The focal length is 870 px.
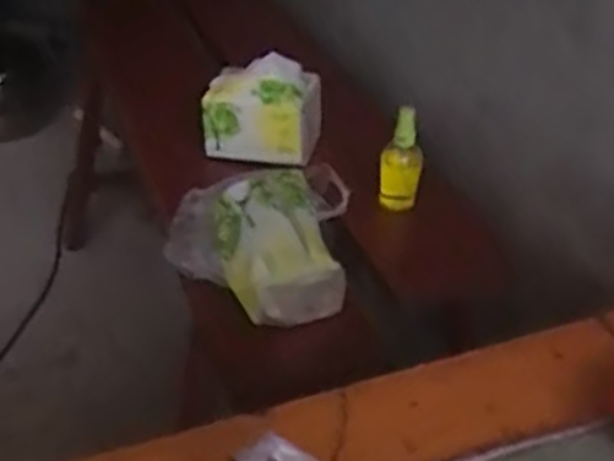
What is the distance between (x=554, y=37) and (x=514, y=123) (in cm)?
13.4

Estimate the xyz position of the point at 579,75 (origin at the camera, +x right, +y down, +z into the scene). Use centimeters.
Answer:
(34.3, -19.5, 110.5)

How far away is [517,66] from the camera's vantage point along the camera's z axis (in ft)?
3.737

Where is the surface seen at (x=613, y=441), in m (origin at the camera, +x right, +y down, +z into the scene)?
(0.156, 0.108, 0.449)

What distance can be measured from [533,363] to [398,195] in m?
0.512

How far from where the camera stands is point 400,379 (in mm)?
499

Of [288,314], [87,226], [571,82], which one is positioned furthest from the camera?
[87,226]

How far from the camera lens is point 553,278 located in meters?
0.932

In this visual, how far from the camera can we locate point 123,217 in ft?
5.620

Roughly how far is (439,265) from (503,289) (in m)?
0.074

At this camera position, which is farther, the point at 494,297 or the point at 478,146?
the point at 478,146

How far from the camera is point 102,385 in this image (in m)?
1.429

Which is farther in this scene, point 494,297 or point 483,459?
point 494,297

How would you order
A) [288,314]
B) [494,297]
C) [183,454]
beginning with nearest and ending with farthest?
[183,454]
[288,314]
[494,297]

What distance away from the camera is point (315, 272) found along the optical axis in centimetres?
79.9

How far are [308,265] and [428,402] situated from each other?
1.069 ft

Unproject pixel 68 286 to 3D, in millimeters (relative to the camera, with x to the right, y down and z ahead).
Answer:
(-495, 115, 1802)

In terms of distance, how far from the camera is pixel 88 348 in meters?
1.399

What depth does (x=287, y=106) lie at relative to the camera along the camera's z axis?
1.044 meters

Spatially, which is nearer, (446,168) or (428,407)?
(428,407)

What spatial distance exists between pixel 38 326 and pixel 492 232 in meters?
0.823

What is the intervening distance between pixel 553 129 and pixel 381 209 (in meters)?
0.298

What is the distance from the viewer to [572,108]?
1135 mm
